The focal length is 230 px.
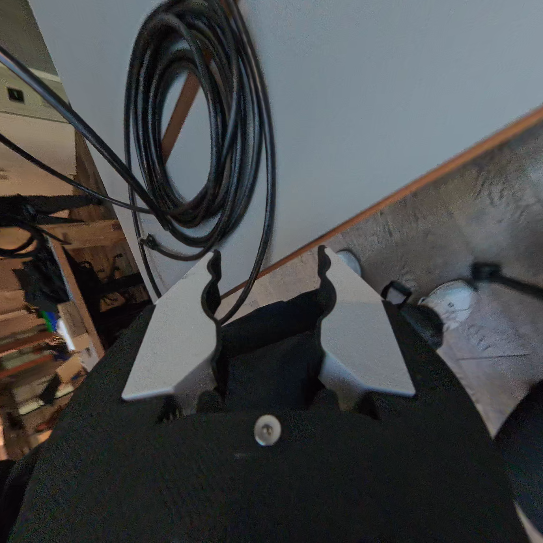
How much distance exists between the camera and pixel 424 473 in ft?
0.144

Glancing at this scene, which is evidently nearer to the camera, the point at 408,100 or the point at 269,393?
the point at 408,100

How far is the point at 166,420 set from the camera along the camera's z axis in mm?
58

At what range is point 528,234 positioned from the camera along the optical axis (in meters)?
0.582

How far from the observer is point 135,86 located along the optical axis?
22.7 cm

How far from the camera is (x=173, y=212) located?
0.733 feet

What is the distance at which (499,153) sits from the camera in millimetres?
583

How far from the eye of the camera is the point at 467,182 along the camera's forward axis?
635 millimetres

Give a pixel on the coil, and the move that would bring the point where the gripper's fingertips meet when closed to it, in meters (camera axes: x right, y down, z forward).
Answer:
[200,117], offset (-0.060, -0.119, 0.043)

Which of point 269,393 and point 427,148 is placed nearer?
point 427,148

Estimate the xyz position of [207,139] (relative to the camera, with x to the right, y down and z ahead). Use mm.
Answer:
(-56, -114, 197)

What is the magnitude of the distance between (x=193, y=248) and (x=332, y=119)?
7.30 inches

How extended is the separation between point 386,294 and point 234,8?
0.592 m

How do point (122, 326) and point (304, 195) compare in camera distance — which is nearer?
point (304, 195)

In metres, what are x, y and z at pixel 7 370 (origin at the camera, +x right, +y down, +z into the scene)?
(-4.884, 1.822, 4.210)

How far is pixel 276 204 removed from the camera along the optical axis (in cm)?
16.4

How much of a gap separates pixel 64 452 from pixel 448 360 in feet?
3.300

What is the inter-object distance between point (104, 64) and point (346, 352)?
0.433 metres
